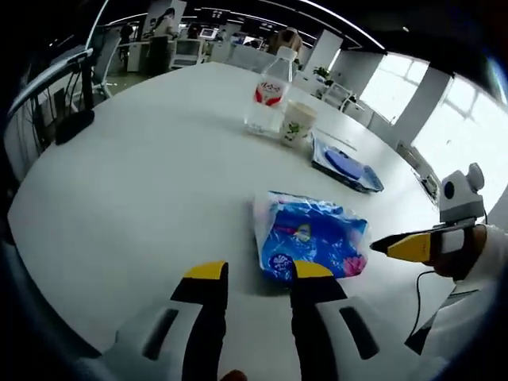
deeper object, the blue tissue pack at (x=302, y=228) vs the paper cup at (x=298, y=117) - the paper cup
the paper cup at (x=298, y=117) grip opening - 5.3 centimeters
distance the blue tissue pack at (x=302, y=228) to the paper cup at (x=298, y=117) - 20.1 centimeters
